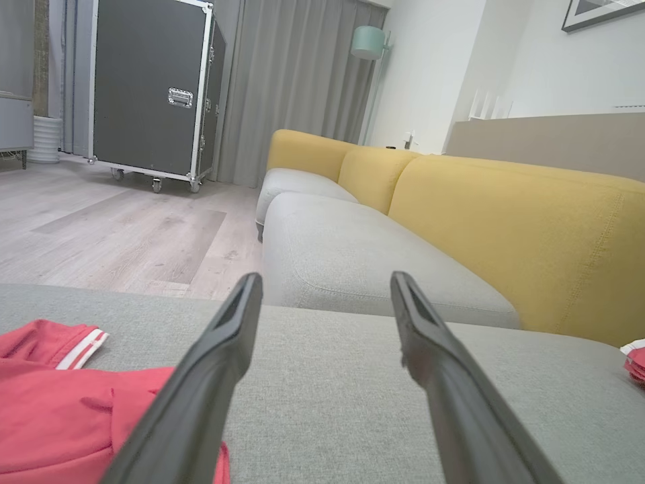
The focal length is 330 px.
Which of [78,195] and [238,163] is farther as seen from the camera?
[238,163]

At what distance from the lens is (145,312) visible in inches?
14.34

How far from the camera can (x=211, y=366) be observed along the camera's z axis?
6.9 centimetres

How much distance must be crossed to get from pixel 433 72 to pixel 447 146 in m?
0.632

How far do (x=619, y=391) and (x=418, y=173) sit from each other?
48.32 inches

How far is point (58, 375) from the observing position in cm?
21.6

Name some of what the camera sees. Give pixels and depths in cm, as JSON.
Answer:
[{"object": "black wheeled case", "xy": [152, 87], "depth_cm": 222.6}]

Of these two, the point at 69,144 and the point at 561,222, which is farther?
the point at 69,144

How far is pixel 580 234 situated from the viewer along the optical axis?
2.310 ft

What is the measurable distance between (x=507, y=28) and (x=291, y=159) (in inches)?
66.44

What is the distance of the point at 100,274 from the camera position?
1.151 meters

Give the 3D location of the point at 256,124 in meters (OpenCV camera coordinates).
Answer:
(-0.680, -1.207, 3.442)

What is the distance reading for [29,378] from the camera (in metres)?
0.207

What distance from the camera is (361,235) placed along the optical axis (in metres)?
0.953

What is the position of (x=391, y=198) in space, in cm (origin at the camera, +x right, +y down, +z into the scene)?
(36.7, -23.0, 176.3)

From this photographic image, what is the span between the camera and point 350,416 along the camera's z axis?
26.2 cm

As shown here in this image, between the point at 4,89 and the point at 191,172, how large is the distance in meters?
1.525

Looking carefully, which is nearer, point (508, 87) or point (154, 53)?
point (508, 87)
